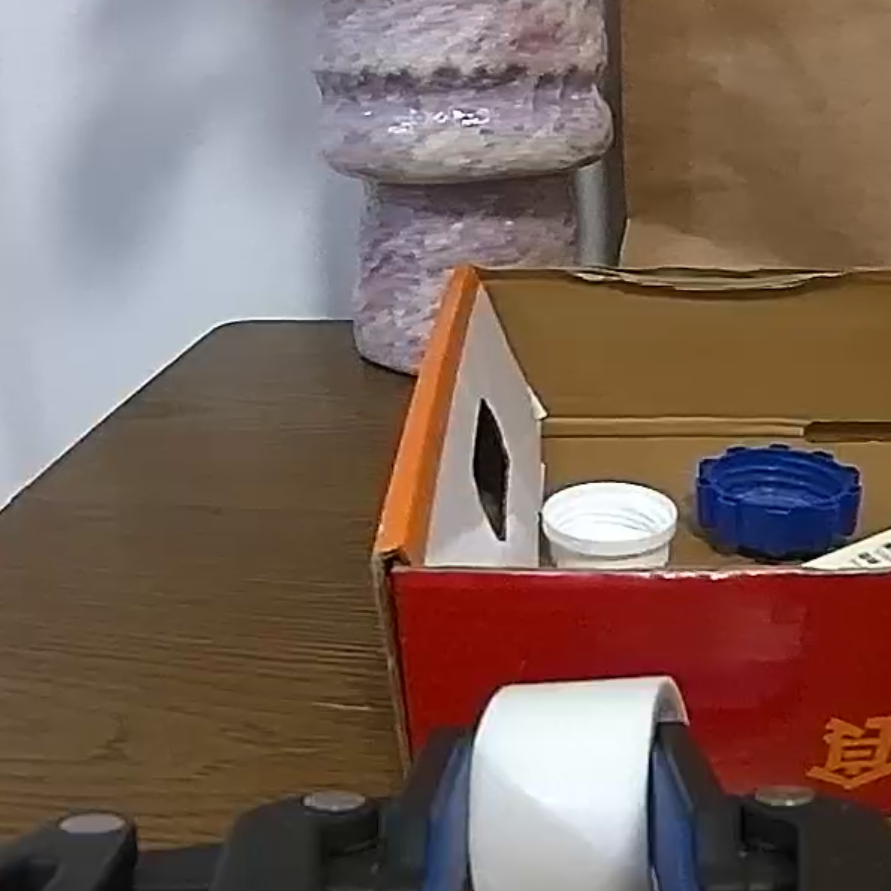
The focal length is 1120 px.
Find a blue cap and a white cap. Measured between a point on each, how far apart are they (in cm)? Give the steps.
Blue cap: at (781, 497), depth ≈ 35.5 cm
White cap: at (609, 522), depth ≈ 34.6 cm
Offset in the image plane ≈ 5.6 cm
Depth offset = 35.5 - 34.6 = 0.9 cm
Straight-line distance = √(offset in the image plane² + depth offset²) = √(5.6² + 0.9²) = 5.7 cm
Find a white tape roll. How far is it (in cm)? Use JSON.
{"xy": [558, 808], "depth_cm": 12.4}
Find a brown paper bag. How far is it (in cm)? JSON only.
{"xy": [831, 45], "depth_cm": 47.0}
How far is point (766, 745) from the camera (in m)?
0.231
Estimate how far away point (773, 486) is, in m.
0.360
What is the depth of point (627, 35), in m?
0.502
